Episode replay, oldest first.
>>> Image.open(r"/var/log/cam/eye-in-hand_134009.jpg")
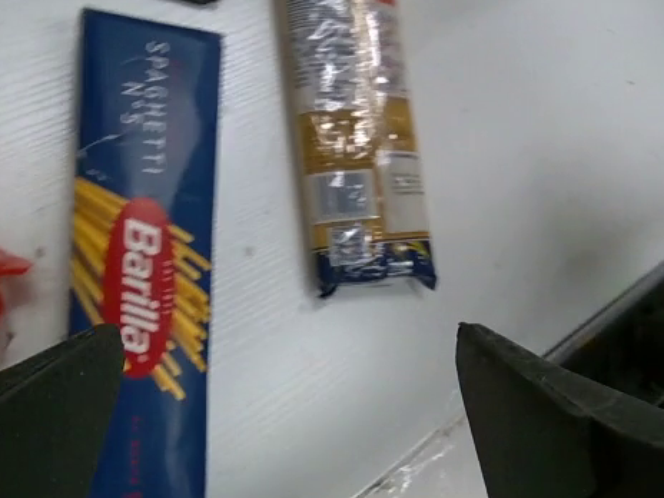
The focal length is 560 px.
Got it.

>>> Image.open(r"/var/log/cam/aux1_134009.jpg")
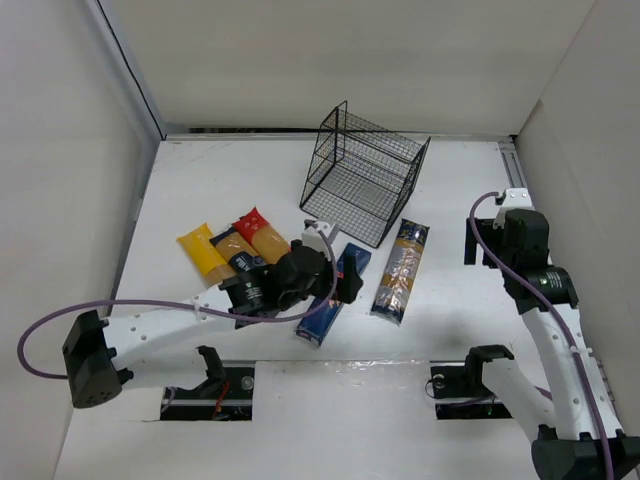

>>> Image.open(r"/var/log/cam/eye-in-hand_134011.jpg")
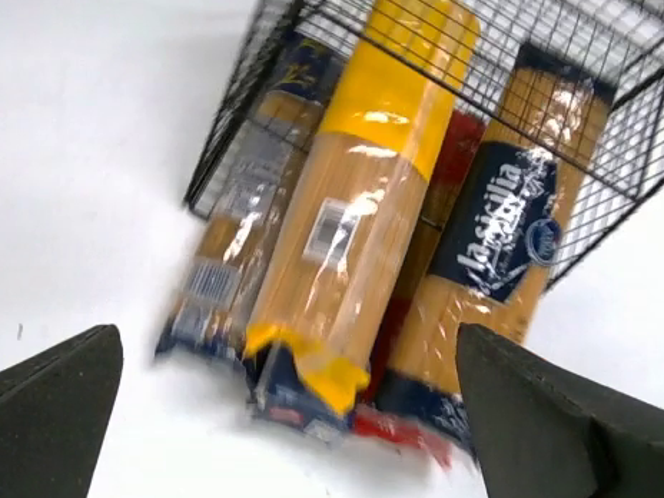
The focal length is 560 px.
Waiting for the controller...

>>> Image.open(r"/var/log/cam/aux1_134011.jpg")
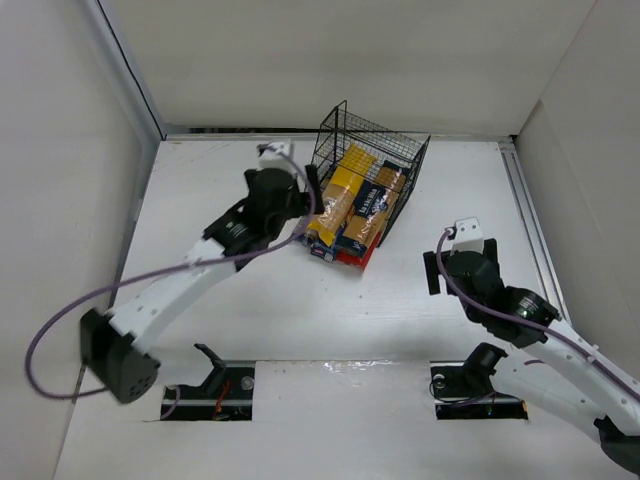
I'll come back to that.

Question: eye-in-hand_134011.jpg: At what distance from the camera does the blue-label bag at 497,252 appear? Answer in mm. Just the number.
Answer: 351

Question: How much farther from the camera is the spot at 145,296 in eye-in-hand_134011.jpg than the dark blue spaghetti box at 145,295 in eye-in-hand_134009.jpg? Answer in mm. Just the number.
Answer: 135

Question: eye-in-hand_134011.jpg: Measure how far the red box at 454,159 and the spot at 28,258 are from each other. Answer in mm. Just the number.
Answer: 317

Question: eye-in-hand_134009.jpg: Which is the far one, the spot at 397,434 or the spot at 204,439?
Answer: spot at 397,434

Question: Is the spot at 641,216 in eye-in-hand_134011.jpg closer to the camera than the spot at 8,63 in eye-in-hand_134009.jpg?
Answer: nope

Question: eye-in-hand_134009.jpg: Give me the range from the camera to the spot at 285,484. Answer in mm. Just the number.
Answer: 313

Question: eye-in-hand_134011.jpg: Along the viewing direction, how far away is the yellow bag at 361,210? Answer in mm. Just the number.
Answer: 334

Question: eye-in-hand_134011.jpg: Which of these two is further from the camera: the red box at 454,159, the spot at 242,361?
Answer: red box at 454,159

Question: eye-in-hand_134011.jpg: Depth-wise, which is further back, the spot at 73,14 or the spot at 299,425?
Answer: spot at 73,14

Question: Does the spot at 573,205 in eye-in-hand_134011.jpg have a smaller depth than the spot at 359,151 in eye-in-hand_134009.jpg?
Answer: nope

